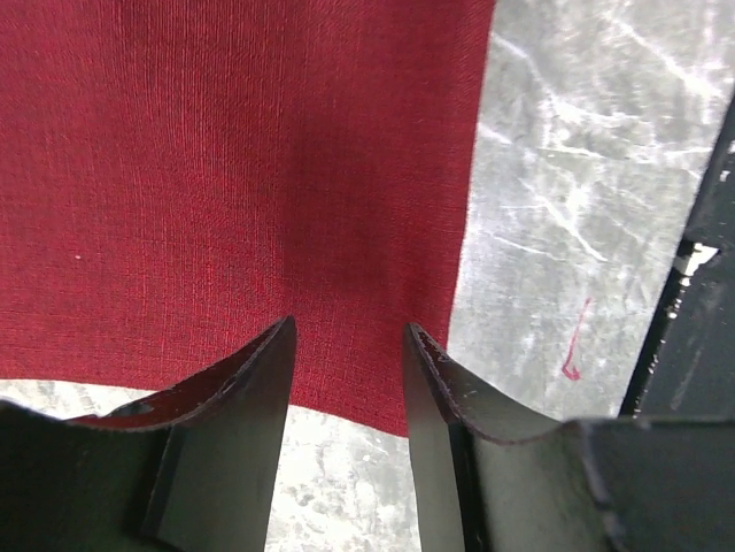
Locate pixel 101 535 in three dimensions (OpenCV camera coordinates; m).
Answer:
(-0.029, 0.028, 0.049)

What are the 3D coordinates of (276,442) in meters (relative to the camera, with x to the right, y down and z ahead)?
(-0.024, 0.044, 0.121)

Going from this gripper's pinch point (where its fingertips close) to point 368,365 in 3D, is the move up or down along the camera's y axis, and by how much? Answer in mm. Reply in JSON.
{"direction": "down", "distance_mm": 19}

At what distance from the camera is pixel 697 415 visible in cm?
21.3

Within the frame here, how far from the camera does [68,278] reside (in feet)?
0.59

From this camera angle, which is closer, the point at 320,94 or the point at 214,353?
the point at 320,94

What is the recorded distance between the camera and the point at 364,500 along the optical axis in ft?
0.74

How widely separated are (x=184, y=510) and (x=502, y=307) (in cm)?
15.6

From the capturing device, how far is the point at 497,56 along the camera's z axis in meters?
0.16

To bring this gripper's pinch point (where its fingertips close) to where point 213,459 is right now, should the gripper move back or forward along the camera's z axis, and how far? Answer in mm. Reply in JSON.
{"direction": "back", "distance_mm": 77}

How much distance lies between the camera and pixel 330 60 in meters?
0.16

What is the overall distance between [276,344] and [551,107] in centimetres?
13.4

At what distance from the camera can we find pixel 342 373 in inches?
7.64

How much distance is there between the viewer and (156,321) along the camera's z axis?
186 millimetres

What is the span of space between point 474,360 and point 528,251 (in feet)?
0.18

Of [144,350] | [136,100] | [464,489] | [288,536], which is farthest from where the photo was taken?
[288,536]

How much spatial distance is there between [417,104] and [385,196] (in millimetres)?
35

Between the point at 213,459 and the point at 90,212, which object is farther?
the point at 90,212

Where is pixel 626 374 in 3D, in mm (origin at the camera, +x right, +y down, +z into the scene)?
(121, 44, 208)

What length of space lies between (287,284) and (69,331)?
0.310 ft

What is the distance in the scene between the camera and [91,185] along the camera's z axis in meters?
0.17

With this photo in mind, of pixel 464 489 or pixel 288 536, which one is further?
pixel 288 536

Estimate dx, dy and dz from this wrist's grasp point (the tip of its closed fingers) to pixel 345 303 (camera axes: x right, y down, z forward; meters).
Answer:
(-0.003, -0.008, 0.037)

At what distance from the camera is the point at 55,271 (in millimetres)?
178

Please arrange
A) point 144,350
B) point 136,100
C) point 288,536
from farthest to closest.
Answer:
point 288,536 > point 144,350 > point 136,100

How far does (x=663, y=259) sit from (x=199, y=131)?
195 mm

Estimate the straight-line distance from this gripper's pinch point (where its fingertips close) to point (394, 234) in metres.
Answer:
0.05
